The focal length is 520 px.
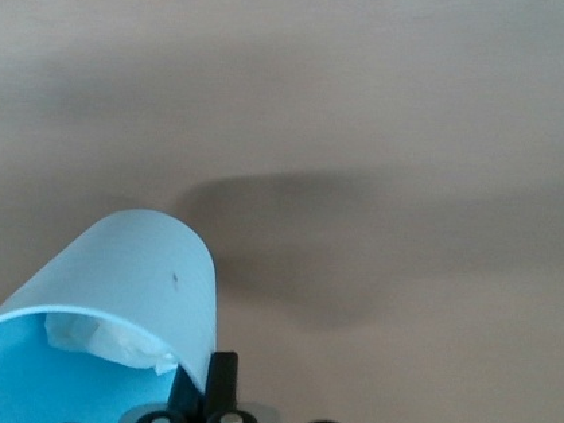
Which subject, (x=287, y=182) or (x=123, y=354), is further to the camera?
(x=287, y=182)

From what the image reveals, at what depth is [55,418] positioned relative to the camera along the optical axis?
0.17 meters

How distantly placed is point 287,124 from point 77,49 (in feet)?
0.32

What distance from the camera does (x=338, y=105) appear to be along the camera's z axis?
8.64 inches

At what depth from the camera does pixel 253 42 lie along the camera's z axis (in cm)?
21.1

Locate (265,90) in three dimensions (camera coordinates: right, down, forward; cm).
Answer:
(-0.7, -5.1, 21.8)

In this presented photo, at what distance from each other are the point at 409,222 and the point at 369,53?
77 millimetres

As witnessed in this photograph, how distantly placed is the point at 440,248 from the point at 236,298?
0.322 ft

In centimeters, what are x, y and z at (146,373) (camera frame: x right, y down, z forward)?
(-5.4, 6.4, 20.5)

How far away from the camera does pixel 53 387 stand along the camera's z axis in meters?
0.18

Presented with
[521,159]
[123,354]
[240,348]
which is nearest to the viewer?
[123,354]

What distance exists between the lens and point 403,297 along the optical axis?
251 millimetres

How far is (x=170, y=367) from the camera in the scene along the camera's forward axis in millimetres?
206

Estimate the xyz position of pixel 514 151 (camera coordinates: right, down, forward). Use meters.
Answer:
(0.097, -0.025, 0.223)

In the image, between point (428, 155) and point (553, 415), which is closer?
point (428, 155)

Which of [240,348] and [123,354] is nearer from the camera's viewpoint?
[123,354]

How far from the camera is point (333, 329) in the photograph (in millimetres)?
259

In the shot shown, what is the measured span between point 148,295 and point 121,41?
0.396ft

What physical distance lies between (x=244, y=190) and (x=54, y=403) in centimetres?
11.3

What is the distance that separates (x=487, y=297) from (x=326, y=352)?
3.17 inches

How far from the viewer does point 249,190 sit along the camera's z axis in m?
0.23

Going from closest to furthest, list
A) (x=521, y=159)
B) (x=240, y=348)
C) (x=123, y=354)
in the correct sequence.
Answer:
(x=123, y=354)
(x=521, y=159)
(x=240, y=348)

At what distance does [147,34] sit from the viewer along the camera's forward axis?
212mm
